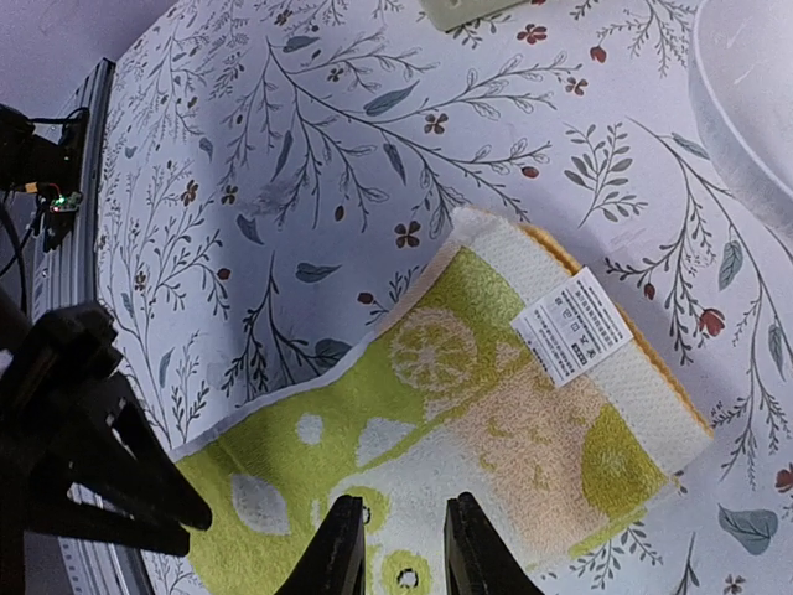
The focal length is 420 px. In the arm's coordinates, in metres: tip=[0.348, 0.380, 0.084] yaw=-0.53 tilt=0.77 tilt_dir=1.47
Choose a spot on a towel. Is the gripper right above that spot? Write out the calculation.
Towel: pixel (441, 408)
Spot straight below the gripper: (467, 466)
Error right in the picture ≈ -0.009 m
Error up in the picture ≈ 0.024 m
Picture right, in the arm's axes = (cos(yaw), sin(yaw)) = (cos(-0.53), sin(-0.53)) = (0.863, -0.506)
Picture up, in the arm's axes = (-sin(yaw), cos(yaw)) = (0.506, 0.863)
Move = error right × picture right + error up × picture up = -0.009 × (0.863, -0.506) + 0.024 × (0.506, 0.863) = (0.004, 0.025) m
Goal = tip + move = (0.348, 0.380) + (0.004, 0.025) = (0.352, 0.405) m
Length of the move = √(0.004² + 0.025²) = 0.025 m
Lined up (within 0.02 m)? 0.025 ≥ 0.02, so no
